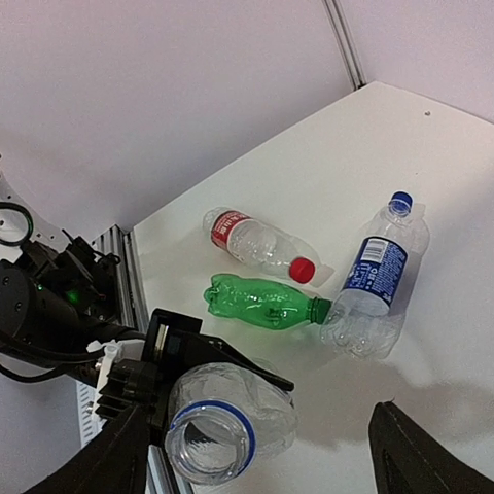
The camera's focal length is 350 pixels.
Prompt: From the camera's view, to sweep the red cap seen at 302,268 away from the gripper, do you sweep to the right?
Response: yes

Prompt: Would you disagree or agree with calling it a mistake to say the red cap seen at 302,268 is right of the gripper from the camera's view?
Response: disagree

